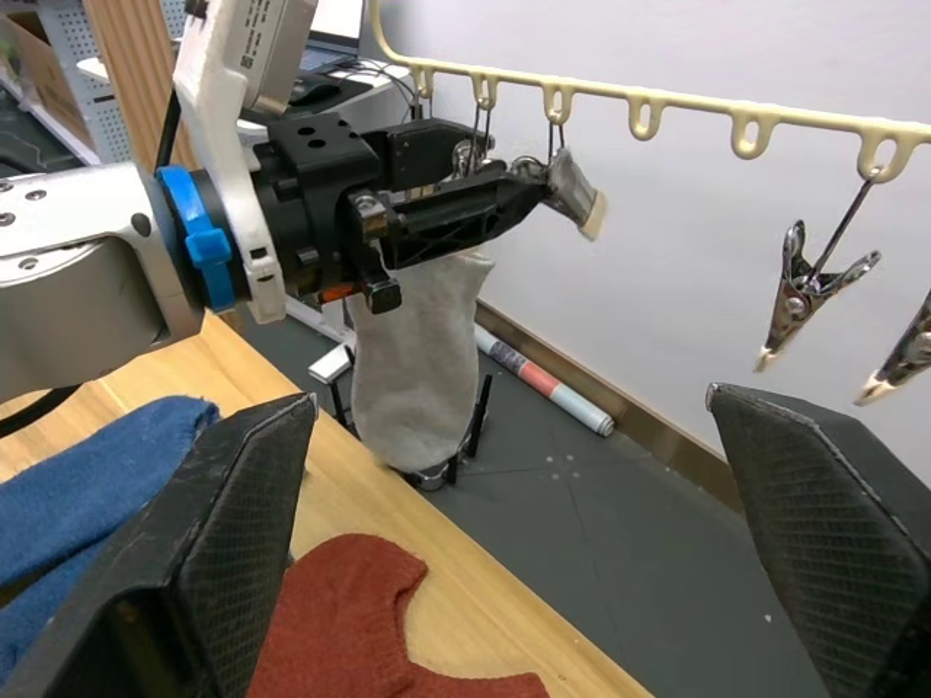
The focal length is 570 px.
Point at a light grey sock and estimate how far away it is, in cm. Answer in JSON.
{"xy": [415, 356], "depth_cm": 31.2}
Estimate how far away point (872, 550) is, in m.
0.064
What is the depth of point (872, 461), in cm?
7.0
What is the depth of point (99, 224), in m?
0.156
